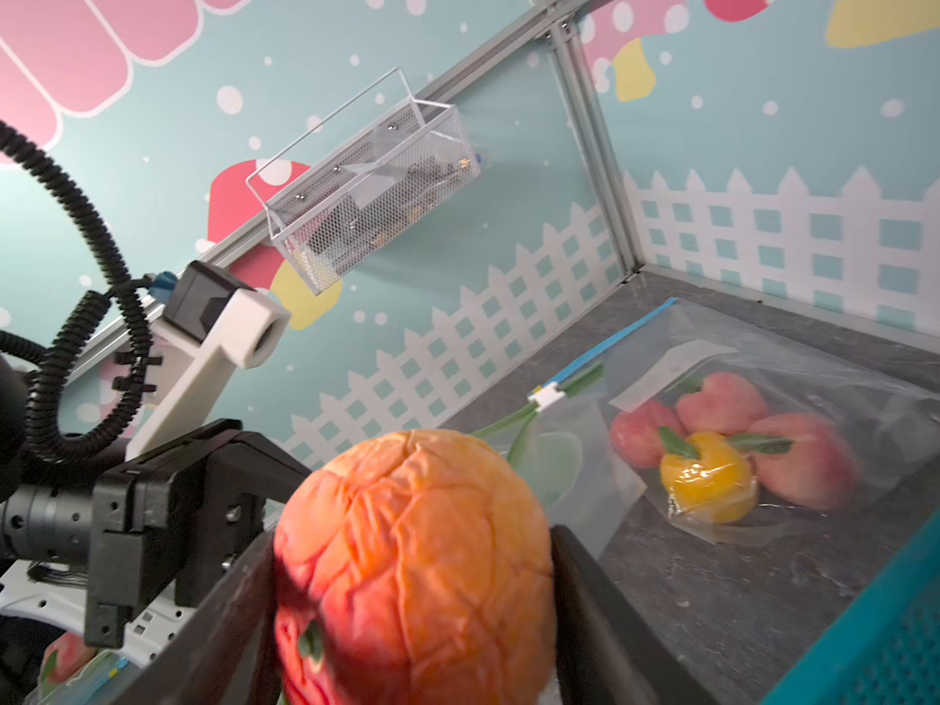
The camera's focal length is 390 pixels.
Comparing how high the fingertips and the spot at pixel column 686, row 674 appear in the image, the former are higher.
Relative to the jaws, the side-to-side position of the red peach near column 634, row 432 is 233 millimetres right.
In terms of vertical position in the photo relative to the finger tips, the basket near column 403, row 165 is further up.
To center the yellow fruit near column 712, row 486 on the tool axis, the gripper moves 257 millimetres right and 168 millimetres down.
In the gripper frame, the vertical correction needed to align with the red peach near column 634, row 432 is 179 millimetres down.
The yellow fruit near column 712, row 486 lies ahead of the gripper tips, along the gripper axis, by 191 millimetres.
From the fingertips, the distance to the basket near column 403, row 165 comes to 423 millimetres.
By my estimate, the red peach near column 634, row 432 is 418 millimetres from the camera.
